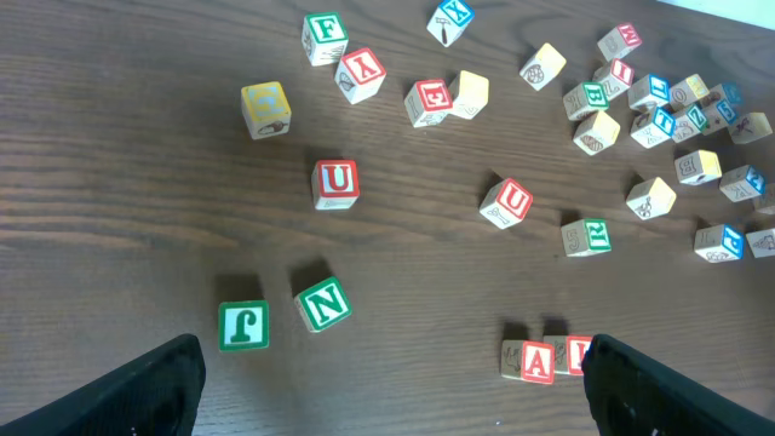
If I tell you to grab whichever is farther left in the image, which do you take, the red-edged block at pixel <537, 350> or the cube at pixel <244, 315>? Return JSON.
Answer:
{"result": "the cube"}
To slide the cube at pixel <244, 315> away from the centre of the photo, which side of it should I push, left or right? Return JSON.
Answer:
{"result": "right"}
